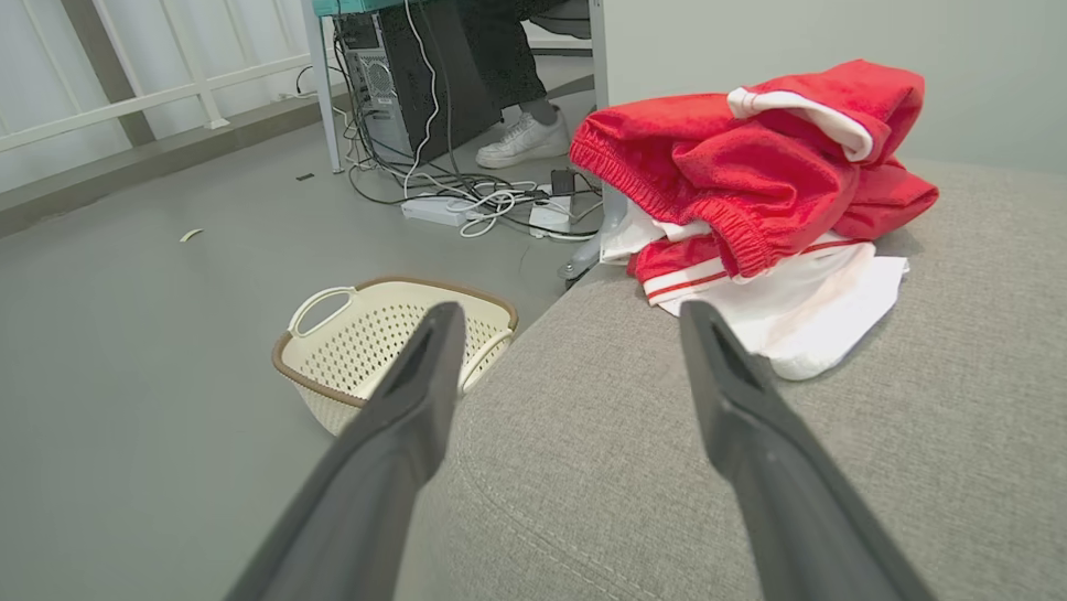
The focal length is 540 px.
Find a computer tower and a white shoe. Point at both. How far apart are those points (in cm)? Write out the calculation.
Computer tower: pixel (398, 79), depth ≈ 149.4 cm
White shoe: pixel (525, 138), depth ≈ 158.4 cm
Offset across the image ≈ 37.0 cm
Depth offset = 158.4 - 149.4 = 9.0 cm
Straight-line distance = √(offset across the image² + depth offset²) = √(37.0² + 9.0²) = 38.1 cm
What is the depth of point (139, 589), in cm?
59.1
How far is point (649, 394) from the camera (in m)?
0.28
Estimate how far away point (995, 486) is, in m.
0.21
